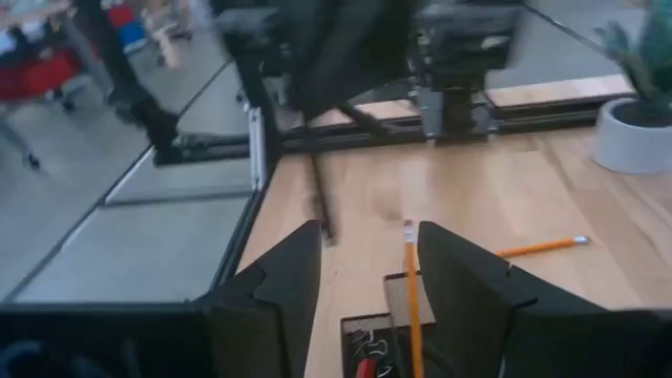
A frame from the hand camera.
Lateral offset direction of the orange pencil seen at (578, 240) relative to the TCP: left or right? The orange pencil seen at (578, 240) is positioned to the gripper's right.
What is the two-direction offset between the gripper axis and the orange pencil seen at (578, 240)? Aligning the claw with the orange pencil seen at (578, 240) in the end effector's frame takes 288 mm right and 150 mm down.
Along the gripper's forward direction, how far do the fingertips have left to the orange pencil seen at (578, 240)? The gripper's remaining advance to be level with the orange pencil seen at (578, 240) is 269 mm.
